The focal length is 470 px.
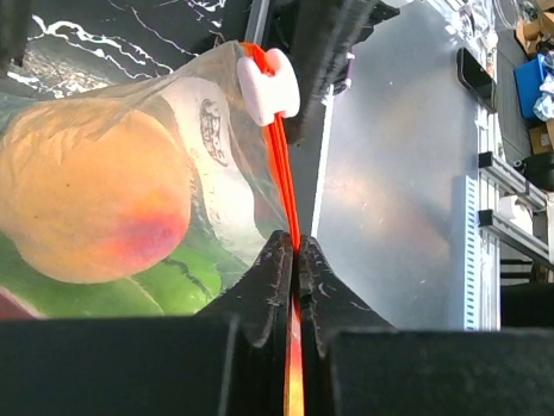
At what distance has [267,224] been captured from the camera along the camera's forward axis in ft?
0.53

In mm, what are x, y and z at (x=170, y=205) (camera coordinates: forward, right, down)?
(161, -36, -1)

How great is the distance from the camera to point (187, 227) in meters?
0.16

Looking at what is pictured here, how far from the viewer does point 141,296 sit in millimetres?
172

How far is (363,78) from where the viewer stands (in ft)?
2.06

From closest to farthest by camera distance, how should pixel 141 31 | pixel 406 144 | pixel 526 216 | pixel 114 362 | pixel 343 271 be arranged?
pixel 114 362
pixel 141 31
pixel 343 271
pixel 406 144
pixel 526 216

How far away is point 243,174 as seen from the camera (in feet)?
0.51

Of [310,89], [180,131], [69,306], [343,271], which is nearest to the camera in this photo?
[310,89]

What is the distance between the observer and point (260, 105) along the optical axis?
0.10m

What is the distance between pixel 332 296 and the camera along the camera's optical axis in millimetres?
97

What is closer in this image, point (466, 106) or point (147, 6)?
point (147, 6)

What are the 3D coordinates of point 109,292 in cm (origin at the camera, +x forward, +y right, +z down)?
(17.3, -6.1, 3.0)

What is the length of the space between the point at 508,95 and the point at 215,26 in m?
3.16

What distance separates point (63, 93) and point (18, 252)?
0.23m

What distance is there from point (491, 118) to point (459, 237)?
0.960 feet

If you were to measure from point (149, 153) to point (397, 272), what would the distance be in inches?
20.20

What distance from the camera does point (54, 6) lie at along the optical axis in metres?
0.38

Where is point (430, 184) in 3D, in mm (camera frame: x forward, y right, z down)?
(702, 237, -37)

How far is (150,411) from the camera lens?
1.28 inches

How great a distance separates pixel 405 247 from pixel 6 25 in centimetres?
59.2

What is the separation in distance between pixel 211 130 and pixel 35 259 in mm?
87

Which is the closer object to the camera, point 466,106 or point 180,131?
point 180,131
